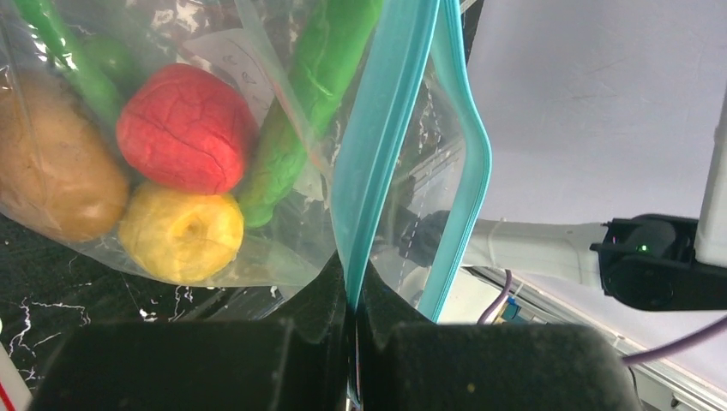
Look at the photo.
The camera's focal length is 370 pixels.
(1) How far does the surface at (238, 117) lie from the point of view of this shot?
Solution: The surface at (238, 117) appears at a camera distance of 215 mm.
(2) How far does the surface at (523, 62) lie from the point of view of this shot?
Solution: The surface at (523, 62) appears at a camera distance of 627 mm.
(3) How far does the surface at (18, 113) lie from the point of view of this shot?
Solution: The surface at (18, 113) appears at a camera distance of 192 mm.
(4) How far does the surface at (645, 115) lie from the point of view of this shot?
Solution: The surface at (645, 115) appears at a camera distance of 561 mm.
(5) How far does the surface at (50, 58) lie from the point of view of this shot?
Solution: The surface at (50, 58) appears at a camera distance of 203 mm.
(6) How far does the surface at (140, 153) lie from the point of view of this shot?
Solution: The surface at (140, 153) appears at a camera distance of 200 mm.
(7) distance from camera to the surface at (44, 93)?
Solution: The surface at (44, 93) lies at roughly 199 mm from the camera.
